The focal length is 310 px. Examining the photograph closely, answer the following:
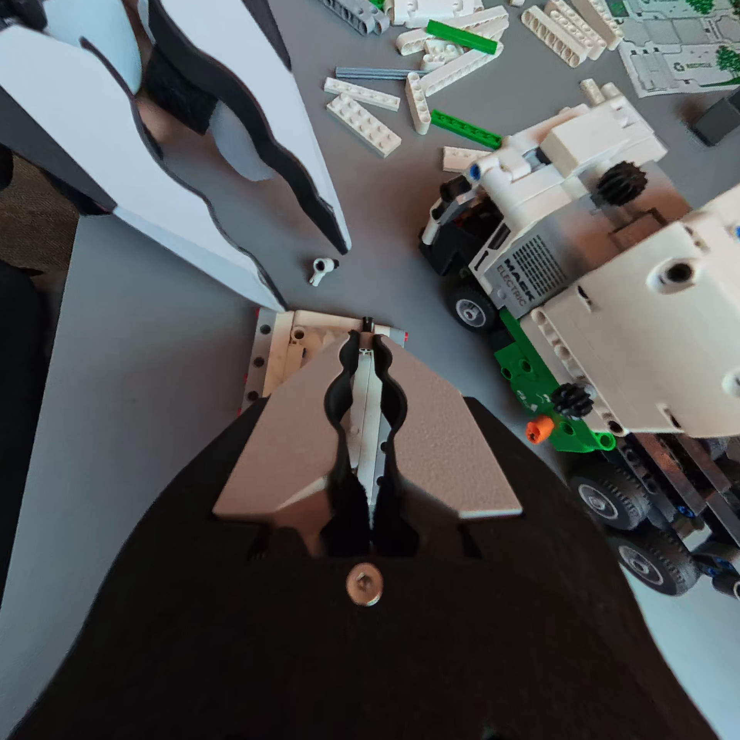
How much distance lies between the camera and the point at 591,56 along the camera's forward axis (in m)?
0.226

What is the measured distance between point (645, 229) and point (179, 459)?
21.0 centimetres

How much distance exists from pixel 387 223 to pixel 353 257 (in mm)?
31

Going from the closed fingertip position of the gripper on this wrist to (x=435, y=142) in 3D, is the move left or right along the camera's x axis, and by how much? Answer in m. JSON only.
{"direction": "right", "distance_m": 0.043}

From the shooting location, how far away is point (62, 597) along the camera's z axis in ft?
0.427

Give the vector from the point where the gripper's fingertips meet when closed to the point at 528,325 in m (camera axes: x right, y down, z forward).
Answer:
(0.065, -0.003, -0.026)

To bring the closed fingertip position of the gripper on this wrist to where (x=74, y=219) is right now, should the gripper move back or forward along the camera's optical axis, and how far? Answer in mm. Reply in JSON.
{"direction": "forward", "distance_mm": 762}

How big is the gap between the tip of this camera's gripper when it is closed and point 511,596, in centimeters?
11.8

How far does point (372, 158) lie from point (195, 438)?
18.8 centimetres

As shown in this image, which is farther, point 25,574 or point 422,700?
point 25,574

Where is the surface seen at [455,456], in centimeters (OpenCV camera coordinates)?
(2.1, 2.1, 7.6)

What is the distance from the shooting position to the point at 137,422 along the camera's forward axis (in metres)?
0.147

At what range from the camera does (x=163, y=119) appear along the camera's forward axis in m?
0.178

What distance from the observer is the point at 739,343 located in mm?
77

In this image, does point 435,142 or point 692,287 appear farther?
point 435,142

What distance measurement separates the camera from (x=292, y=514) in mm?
65

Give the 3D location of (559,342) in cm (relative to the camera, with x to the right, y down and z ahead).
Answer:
(7.2, -1.1, 11.9)

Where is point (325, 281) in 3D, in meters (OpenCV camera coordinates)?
(-0.025, -0.049, 0.172)

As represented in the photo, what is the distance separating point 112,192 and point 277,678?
0.426ft

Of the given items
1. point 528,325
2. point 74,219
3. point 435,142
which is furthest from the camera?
point 74,219

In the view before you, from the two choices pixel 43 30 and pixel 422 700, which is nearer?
pixel 422 700

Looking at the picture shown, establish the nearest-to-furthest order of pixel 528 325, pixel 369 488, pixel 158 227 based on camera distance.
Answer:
pixel 158 227 < pixel 528 325 < pixel 369 488

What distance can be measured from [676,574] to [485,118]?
268 millimetres

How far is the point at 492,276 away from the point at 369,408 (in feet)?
0.275

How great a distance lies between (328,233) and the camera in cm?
14.2

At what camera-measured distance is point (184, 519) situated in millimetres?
63

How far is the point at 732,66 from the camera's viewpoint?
240 millimetres
